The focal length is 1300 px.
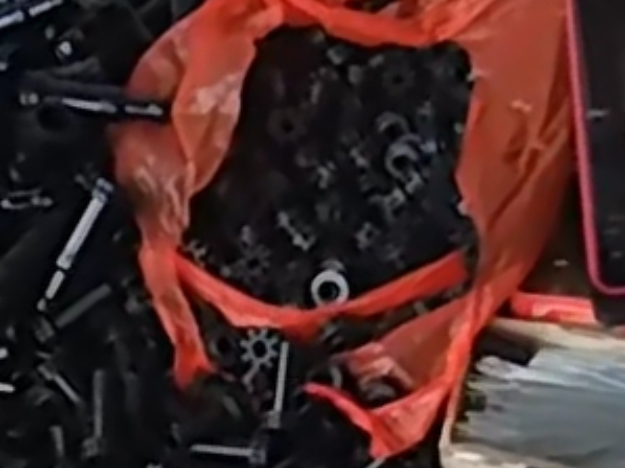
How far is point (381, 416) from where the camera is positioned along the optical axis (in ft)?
1.85

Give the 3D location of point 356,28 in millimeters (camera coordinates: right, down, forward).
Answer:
(23, -107, 675)

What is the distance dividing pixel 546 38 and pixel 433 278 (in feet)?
0.46

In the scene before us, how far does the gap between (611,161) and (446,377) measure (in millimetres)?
121

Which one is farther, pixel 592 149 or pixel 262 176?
pixel 262 176

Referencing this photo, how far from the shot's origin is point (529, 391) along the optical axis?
582mm

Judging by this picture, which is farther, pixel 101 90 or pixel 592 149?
pixel 101 90

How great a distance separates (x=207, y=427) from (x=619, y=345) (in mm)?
191

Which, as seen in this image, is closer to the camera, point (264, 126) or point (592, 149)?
point (592, 149)

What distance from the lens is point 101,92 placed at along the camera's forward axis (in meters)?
0.65

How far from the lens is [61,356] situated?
59.7 cm

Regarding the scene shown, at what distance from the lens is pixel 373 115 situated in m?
0.67

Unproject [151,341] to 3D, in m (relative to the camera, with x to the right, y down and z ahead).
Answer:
(-0.071, 0.048, 0.596)

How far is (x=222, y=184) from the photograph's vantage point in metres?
0.64

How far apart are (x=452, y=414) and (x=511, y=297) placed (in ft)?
0.22

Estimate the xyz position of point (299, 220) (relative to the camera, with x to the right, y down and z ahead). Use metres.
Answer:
(-0.006, -0.007, 0.629)

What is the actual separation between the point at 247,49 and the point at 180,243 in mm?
102

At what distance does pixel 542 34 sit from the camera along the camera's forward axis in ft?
2.12

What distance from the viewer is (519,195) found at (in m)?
0.60

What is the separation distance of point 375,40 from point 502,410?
0.701 ft

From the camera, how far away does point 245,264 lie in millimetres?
620
